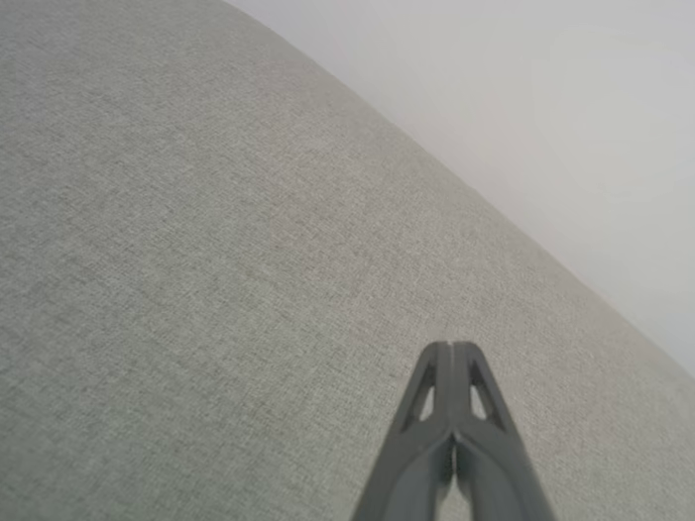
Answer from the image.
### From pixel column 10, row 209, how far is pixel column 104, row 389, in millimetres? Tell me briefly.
Roughly 84 mm.

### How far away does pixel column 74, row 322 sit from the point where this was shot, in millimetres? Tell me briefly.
About 193 mm from the camera.

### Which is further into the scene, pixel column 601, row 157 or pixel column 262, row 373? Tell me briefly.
That's pixel column 601, row 157.

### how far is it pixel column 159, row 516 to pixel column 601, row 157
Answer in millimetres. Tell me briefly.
Looks like 598 mm.

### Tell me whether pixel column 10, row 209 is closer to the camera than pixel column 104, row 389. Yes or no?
No.

